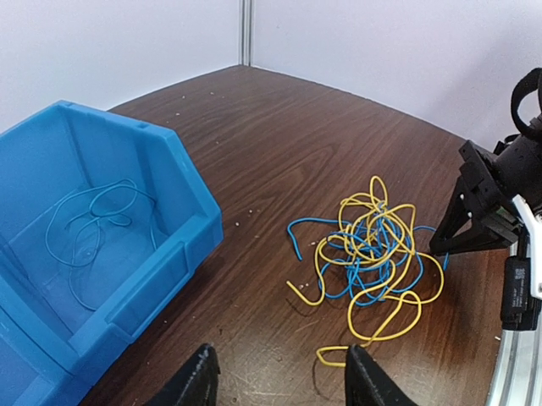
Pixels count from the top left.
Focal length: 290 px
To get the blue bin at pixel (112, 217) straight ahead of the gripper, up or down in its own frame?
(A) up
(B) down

B

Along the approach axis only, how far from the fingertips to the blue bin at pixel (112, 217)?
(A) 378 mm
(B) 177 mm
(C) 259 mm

B

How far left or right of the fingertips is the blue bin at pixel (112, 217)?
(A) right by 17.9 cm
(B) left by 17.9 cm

B

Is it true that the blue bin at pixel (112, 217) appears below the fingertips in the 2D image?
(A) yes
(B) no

B

